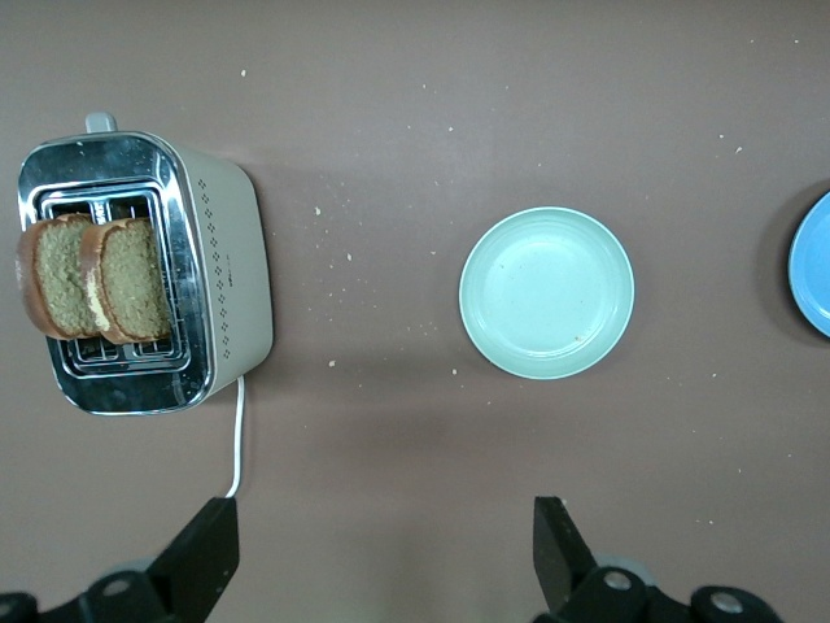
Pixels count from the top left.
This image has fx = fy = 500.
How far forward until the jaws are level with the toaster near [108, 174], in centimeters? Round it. It's 27 cm.
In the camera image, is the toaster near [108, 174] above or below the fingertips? In the camera image, the toaster near [108, 174] is above the fingertips.
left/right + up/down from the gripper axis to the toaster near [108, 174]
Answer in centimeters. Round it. You'd move 25 cm to the left and 16 cm up.
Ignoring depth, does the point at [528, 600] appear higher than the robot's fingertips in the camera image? No.
